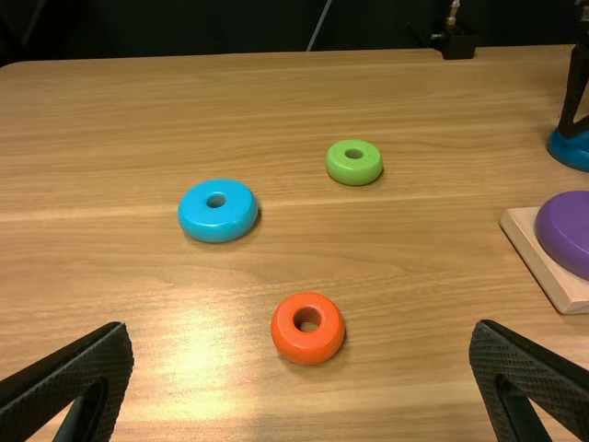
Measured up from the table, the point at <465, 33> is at 0.033 m.
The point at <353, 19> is 0.027 m above the table.
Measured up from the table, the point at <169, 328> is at 0.000 m.
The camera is 0.209 m above the table.
